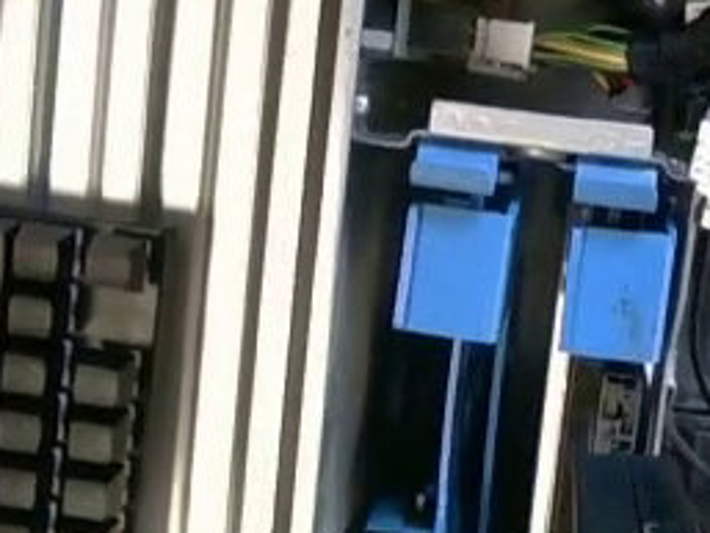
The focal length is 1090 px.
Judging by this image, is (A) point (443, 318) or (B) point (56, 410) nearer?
(A) point (443, 318)

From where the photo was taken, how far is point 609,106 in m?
0.30

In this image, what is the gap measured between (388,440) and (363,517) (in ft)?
0.06

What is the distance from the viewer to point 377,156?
219 millimetres

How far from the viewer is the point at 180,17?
38.8 cm

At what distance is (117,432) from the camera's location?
37.8 centimetres

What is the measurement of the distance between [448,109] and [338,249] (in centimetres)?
3.5

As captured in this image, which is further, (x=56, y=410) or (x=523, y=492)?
(x=56, y=410)

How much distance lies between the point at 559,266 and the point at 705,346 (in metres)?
0.14

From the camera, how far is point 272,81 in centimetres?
38.3

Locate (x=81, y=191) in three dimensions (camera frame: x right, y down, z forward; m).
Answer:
(-0.095, -0.027, 0.404)

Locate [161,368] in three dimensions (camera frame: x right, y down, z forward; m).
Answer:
(-0.066, 0.035, 0.401)

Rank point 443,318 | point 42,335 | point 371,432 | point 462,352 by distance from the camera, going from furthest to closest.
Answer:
1. point 42,335
2. point 371,432
3. point 462,352
4. point 443,318

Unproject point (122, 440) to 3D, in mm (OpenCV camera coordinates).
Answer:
(-75, 57, 383)

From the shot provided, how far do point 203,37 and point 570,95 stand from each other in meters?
0.15

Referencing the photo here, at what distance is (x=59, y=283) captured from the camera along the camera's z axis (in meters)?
0.38

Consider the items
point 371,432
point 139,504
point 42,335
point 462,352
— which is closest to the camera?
point 462,352

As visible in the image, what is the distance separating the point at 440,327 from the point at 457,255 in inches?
0.60

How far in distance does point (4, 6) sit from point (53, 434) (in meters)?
0.15

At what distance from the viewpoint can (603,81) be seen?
29.2 centimetres

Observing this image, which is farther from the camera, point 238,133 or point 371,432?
point 238,133

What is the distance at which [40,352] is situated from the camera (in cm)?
37.8

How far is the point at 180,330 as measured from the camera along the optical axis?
1.315 ft
